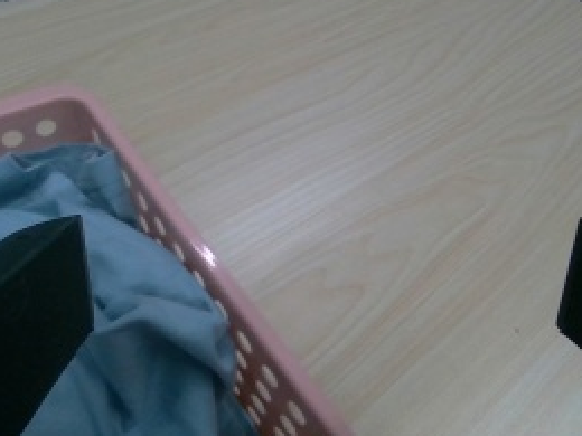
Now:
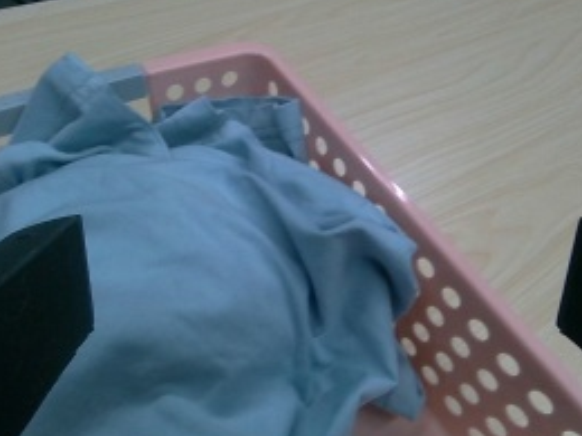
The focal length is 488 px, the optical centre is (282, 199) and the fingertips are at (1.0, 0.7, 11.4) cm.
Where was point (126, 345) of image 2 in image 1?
out of view
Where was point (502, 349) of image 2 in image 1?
out of view
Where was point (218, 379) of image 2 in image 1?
out of view
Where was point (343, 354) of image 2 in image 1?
out of view
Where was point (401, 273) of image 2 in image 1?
[206, 358]
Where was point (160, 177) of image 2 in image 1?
out of view
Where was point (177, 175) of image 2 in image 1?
out of view
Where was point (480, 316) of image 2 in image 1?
[294, 399]
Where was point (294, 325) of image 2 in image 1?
[93, 427]
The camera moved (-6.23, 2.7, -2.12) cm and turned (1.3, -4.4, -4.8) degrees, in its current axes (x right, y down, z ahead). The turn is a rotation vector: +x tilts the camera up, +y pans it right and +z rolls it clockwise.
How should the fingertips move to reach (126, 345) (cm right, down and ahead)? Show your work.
Same point in image 1: out of view, so can't triangulate
Estimated depth ≈ 15.3 cm
Right of the camera = (x - centre x) * depth / focal length = (126 - 282) * 15.3 / 488 = -4.9 cm
Down from the camera = (y - centre y) * depth / focal length = (345 - 199) * 15.3 / 488 = 4.6 cm
Offset = (right, down, depth) - fingertips = (-4.9, 4.6, 15.3) - (1.0, 0.7, 11.4) = (-5.9, 3.9, 3.9) cm
If I closed now, would that point be between the fingertips? no
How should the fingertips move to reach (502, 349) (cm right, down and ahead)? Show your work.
Same point in image 1: out of view, so can't triangulate
Estimated depth ≈ 17.4 cm
Right of the camera = (x - centre x) * depth / focal length = (502 - 282) * 17.4 / 488 = 7.8 cm
Down from the camera = (y - centre y) * depth / focal length = (349 - 199) * 17.4 / 488 = 5.3 cm
Offset = (right, down, depth) - fingertips = (7.8, 5.3, 17.4) - (1.0, 0.7, 11.4) = (6.8, 4.6, 6.0) cm
If I closed now, would that point be between the fingertips? no
